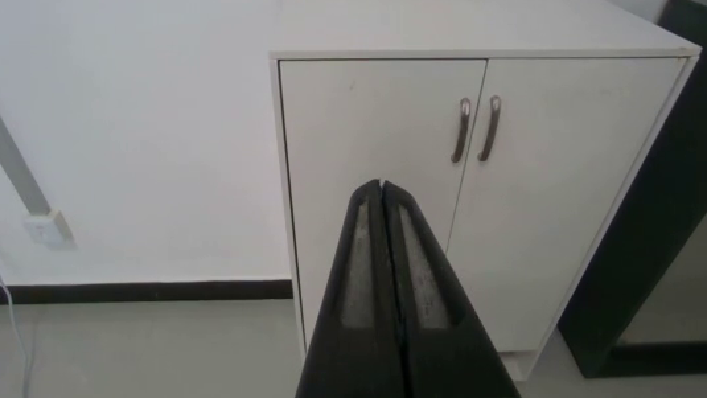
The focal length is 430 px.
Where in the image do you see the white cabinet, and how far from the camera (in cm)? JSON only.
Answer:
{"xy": [480, 169], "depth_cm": 59.4}

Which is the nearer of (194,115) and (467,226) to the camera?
(467,226)

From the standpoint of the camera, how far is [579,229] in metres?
0.679

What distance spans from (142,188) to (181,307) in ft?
1.170

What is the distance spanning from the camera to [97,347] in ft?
3.308

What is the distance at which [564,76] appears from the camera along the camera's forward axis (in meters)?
0.518

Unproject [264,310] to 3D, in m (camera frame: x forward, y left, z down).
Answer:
(1.097, 0.226, 0.285)

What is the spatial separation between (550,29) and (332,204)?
35.4 cm

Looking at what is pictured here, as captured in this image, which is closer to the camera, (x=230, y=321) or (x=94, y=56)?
(x=94, y=56)

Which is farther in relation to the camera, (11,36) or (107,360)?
(107,360)

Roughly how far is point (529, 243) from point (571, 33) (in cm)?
31.3

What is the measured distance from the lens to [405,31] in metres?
0.531

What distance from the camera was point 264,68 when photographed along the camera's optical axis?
0.762 m

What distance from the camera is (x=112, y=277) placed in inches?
41.34

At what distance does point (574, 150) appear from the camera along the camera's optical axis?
58.6cm

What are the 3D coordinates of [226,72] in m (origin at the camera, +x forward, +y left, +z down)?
(0.765, 0.222, -0.222)

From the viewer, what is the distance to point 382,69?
1.613 ft

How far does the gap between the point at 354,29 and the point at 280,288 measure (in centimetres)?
74.0
